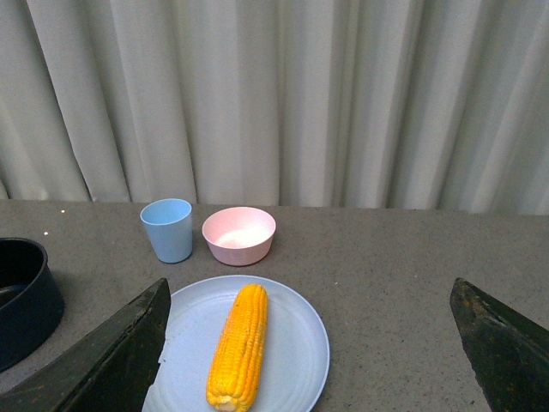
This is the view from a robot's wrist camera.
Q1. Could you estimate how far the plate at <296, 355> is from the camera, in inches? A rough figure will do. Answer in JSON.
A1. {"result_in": 15}

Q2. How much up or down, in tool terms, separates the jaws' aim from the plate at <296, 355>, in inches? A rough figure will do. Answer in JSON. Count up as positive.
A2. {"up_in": -11}

